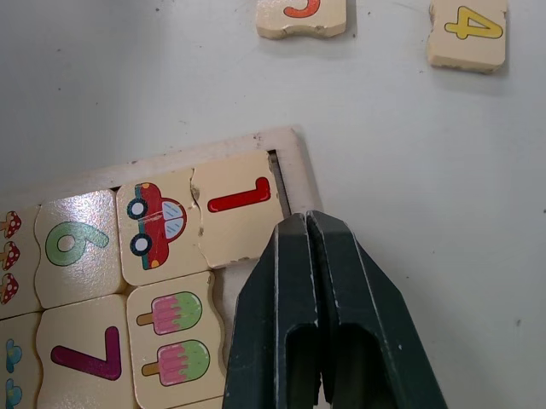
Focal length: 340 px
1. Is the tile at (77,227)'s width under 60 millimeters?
Yes.
